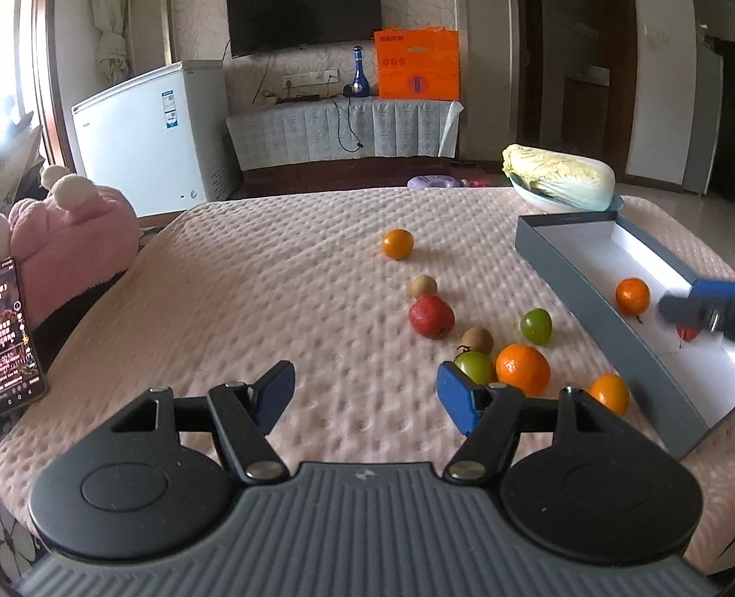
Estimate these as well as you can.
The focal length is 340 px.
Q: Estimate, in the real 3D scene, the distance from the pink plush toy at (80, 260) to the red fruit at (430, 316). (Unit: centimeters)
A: That's roughly 38.1 centimeters.
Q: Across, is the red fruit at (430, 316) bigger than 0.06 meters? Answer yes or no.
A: No
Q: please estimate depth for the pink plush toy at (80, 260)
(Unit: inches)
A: It's about 11.4 inches away.
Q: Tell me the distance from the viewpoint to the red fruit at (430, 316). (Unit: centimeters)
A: I'd estimate 26.0 centimeters.
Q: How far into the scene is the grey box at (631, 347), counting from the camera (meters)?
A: Looks like 0.198 meters.
